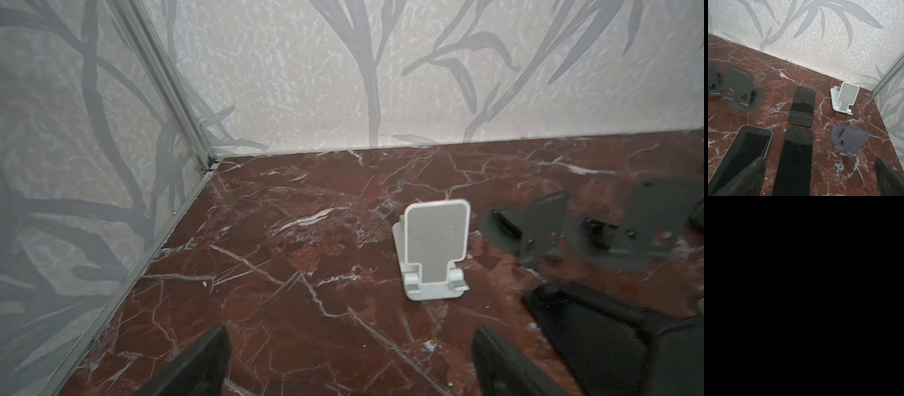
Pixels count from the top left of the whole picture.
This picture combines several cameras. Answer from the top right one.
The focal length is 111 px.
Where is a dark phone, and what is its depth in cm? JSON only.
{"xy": [801, 106], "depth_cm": 35.0}
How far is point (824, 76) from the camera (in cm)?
51.8
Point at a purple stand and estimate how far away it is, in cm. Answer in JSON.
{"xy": [850, 138], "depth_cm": 27.5}
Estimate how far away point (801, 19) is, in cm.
42.8
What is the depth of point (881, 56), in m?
0.504
